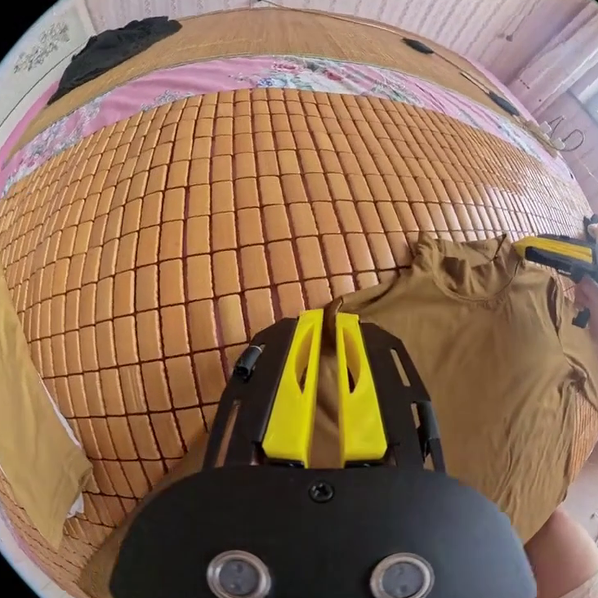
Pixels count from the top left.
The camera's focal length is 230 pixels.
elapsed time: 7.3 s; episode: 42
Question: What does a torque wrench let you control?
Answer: It lets you control how tightly a bolt or nut is turned by applying a set torque.

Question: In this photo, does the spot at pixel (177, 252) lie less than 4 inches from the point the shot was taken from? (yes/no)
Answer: no

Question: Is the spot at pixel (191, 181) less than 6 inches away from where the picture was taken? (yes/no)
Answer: no

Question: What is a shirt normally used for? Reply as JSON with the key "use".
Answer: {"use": "worn to cover the upper body"}

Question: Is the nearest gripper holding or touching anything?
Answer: It doesn't appear to be gripping anything, though its fingers are over or beside the brown top, and I can't tell whether they touch it.

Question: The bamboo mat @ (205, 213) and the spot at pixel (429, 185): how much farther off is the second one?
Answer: 2.2 inches

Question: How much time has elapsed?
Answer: The elapsed time is 7.3 s.

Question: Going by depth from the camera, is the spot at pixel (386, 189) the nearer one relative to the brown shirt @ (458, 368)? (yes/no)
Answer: no

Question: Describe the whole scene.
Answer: A fisheye view shows a surface covered with a mat of small tan tiles, with pink floral fabric beyond it. A brown high-necked top is spread out on the right, and more brown fabric lies at the left edge. A black gripper with yellow fingers is in the foreground, and a second yellow-tipped one is at the right.

